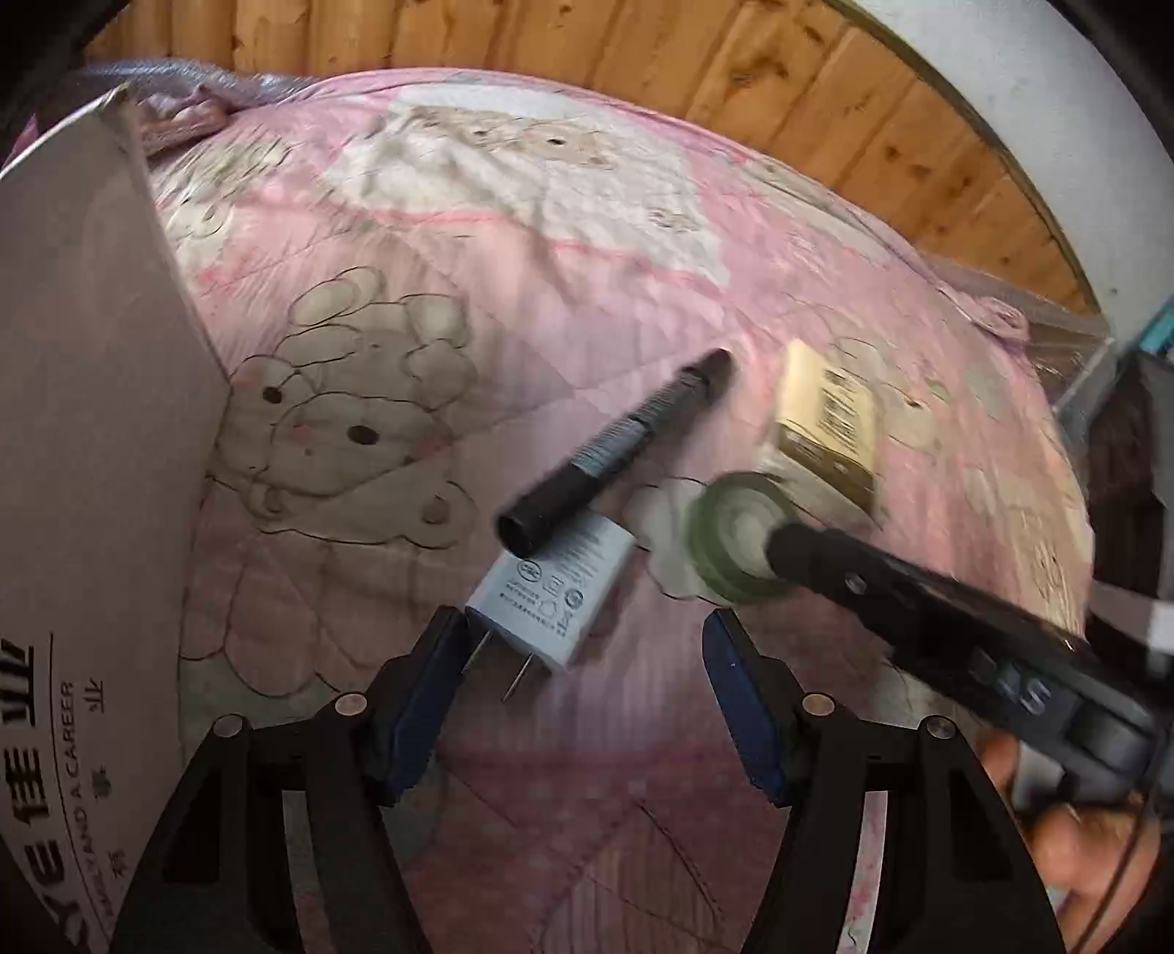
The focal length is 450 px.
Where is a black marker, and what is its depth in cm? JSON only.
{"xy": [617, 448], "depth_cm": 12.6}
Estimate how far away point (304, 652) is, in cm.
10.3
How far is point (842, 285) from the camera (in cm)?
27.9
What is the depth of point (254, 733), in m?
0.062
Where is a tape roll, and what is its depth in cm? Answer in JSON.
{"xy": [726, 541], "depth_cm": 15.2}
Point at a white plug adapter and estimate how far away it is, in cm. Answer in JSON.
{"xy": [552, 591], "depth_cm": 11.3}
